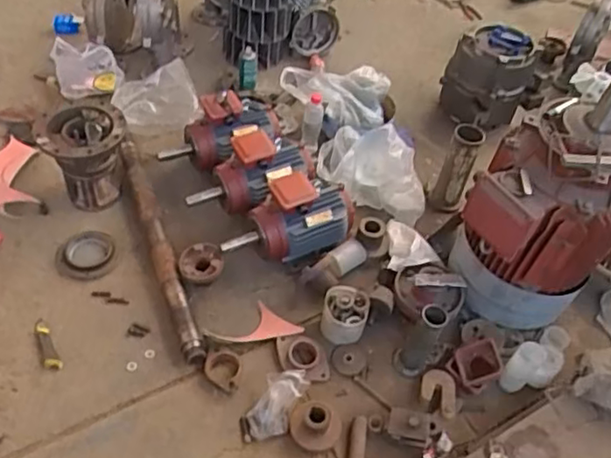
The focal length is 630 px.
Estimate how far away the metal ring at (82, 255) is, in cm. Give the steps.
Endpoints: (55, 255), (117, 255)
Real size: about 17.0 cm
Size in pixels = 117 - 55 = 62 px
Depth = focal length * real size / size in pixels = 630 * 17.0 / 62 = 172.7 cm
